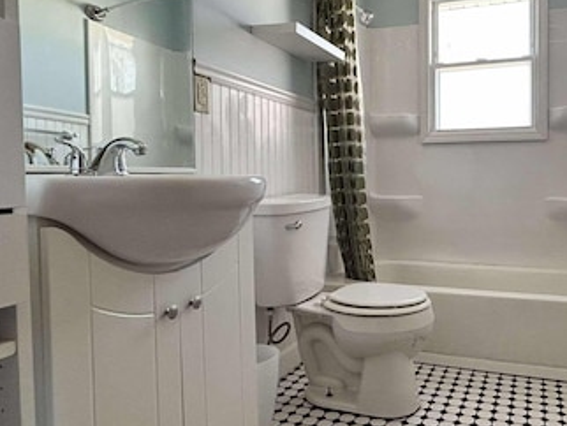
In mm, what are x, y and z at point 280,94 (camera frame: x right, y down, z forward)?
(11, -544, 2129)

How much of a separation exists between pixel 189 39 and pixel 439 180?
1.75m

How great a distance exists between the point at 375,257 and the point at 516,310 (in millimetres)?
1124

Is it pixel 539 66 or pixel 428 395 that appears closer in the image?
pixel 428 395

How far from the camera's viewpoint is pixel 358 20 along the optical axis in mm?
2697

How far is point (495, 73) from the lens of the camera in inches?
101

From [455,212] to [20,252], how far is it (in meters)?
2.39

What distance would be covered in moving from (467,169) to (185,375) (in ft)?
6.91

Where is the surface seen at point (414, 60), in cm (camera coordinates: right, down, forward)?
(83, -96, 275)

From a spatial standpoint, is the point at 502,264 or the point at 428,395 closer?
the point at 428,395

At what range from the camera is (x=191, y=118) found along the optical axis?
1607 millimetres

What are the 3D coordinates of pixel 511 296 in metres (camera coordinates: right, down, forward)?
(1.02, 0.37, 1.93)

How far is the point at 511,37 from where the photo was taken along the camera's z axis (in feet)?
8.27

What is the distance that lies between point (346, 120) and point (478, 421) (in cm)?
148

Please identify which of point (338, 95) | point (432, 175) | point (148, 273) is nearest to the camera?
point (148, 273)

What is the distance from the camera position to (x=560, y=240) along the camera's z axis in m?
2.40

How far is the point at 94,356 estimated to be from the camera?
0.94m

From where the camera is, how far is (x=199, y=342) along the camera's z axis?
1182 millimetres

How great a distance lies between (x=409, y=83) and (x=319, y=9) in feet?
2.52

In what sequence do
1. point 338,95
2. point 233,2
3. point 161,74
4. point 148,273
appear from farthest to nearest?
point 338,95 → point 233,2 → point 161,74 → point 148,273

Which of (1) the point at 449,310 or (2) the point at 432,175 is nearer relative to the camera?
(1) the point at 449,310

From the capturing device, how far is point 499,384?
185 cm

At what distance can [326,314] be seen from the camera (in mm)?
1758
